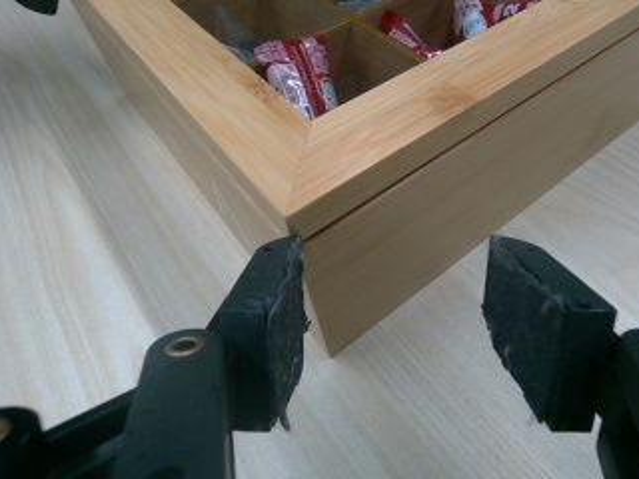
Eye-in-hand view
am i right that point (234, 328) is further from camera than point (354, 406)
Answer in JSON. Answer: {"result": false}
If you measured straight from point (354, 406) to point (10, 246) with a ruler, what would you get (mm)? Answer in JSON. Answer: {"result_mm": 187}
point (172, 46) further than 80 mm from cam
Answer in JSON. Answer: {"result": true}
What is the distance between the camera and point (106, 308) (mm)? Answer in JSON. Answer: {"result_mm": 197}
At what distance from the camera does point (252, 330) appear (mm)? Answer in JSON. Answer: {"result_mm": 68}
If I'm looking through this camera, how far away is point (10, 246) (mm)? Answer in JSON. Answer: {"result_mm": 226}
